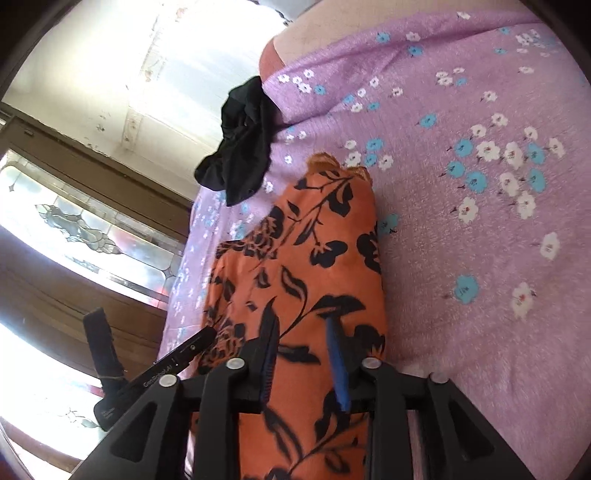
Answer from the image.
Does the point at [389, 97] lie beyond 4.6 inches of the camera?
yes
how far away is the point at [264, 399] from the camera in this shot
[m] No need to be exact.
Roughly 0.07 meters from the viewpoint.
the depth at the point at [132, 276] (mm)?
It's 835 millimeters away.
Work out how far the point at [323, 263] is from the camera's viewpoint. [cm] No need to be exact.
15 centimeters, roughly.
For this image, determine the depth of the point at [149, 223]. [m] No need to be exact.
The depth is 0.93 meters.
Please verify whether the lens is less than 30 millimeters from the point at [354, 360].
no
